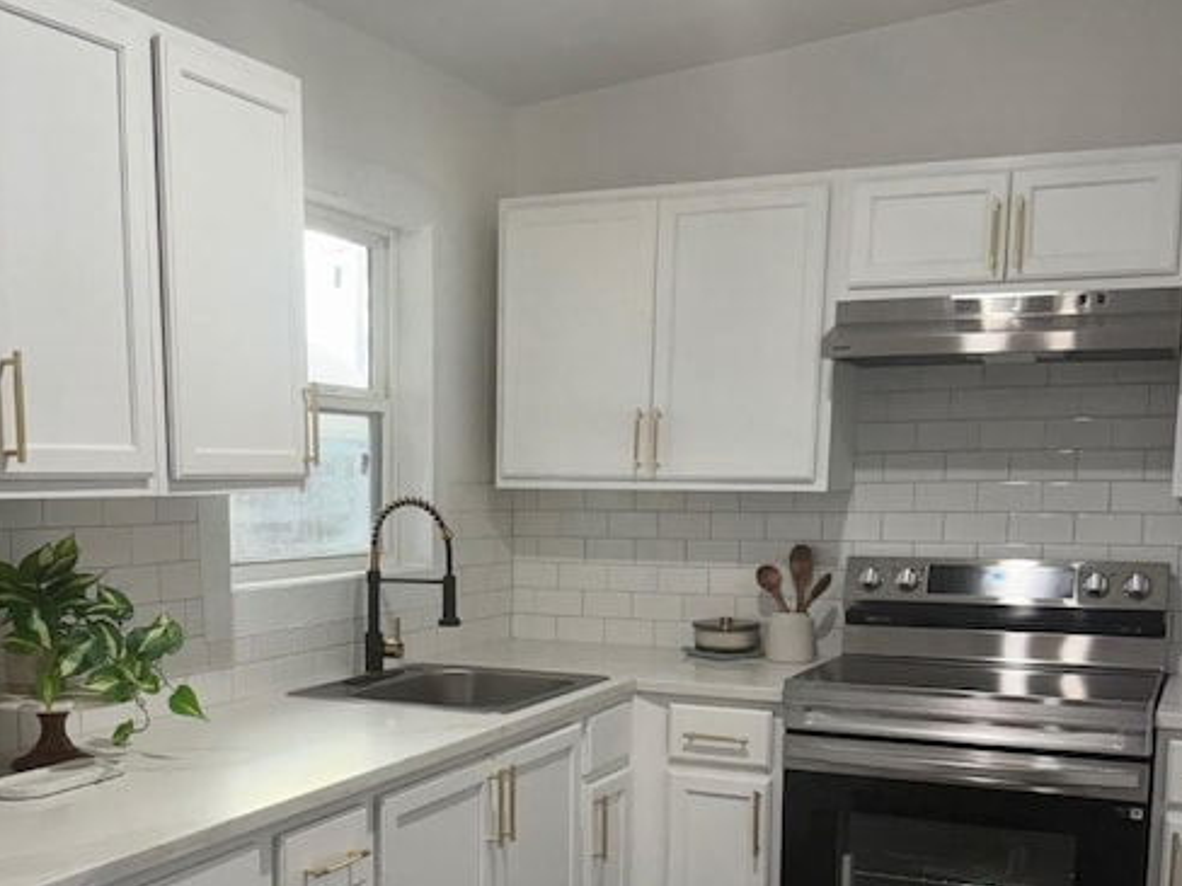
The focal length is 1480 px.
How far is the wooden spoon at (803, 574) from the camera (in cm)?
405.5
